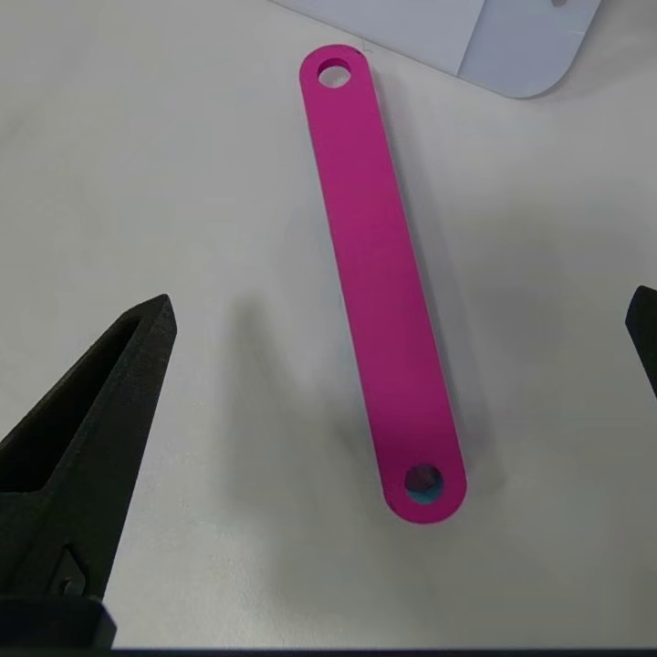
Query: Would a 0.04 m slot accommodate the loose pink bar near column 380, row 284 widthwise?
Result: yep
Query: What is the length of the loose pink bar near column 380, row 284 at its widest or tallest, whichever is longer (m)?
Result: 0.130
